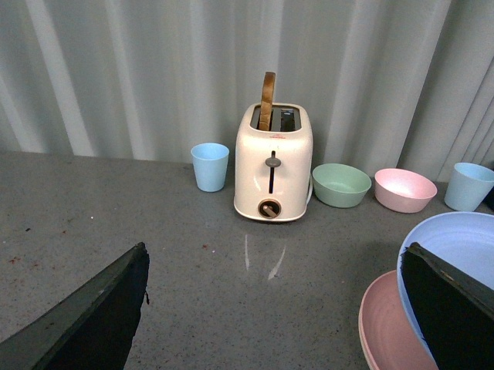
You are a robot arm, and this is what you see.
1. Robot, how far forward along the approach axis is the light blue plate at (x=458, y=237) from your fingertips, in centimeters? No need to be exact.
20
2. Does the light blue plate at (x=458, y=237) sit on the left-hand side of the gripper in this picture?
nope
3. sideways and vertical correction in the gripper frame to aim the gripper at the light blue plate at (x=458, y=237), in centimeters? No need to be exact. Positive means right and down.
(24, 16)
